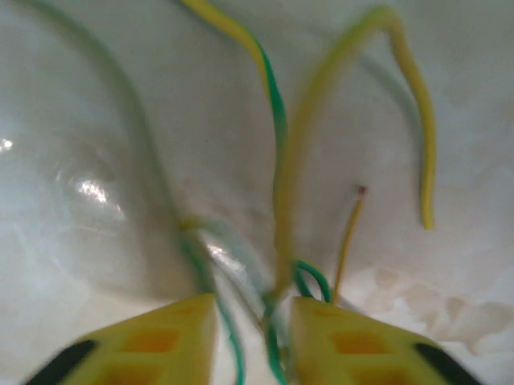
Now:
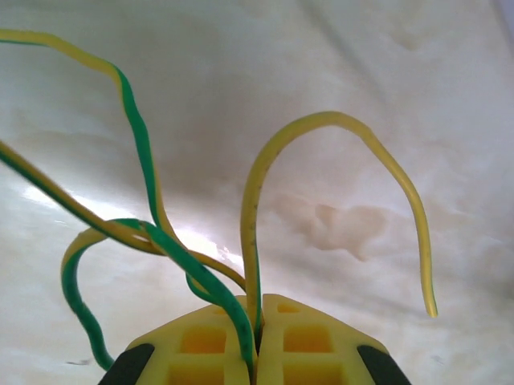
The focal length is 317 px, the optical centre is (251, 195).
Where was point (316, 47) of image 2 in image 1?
[507, 142]
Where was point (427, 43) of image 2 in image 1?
out of view
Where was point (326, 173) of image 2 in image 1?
[470, 267]
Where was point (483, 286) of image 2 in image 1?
out of view
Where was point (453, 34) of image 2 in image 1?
out of view
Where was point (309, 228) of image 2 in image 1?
[432, 319]
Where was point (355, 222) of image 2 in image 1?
[481, 317]
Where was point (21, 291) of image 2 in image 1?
hidden
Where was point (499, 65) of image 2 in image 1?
out of view
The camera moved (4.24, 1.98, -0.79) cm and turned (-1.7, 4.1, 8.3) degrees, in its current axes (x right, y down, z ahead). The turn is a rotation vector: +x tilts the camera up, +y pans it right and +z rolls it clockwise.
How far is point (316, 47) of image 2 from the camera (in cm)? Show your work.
Same point in image 1: (507, 142)
Lens distortion: small
With the camera's turn undone = (507, 142) rotated by (1.7, -4.1, -8.3) degrees = (463, 102)
Disparity in x = 463 − 316 = 147 px
Pixels from centre = 463 − 251 = 212 px
Depth = (focal length × move right − pixels from centre × move ahead) ÷ disparity = (317 × 4.24 − 212 × (-0.79)) ÷ 147 = (1344.08 − (-167.48)) ÷ 147 = 1511.56 ÷ 147 = 10.3 cm
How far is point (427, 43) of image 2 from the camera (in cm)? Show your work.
Same point in image 1: out of view, so can't triangulate
Depth by eye ≈ 11.1 cm
